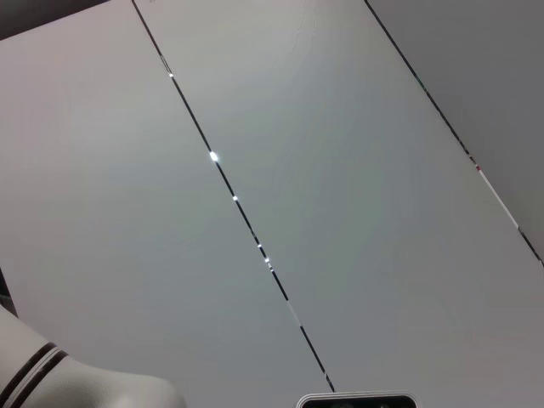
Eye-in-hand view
**Question:** Give me the range from the camera to the spot at (x=426, y=182). Tell me briefly.
**Answer:** Depth: 875 mm.

**Question:** The spot at (x=370, y=102): more than 370 mm from the lens or not? (yes/no)
**Answer:** Yes.

**Question:** How far is the spot at (x=274, y=91) away from the spot at (x=426, y=182)? Tell me briefly.
**Answer:** Estimated: 304 mm.

**Question:** Straight-line distance, the spot at (x=305, y=222) to the spot at (x=334, y=218)? Tell me briefly.
**Answer:** Straight line: 49 mm.

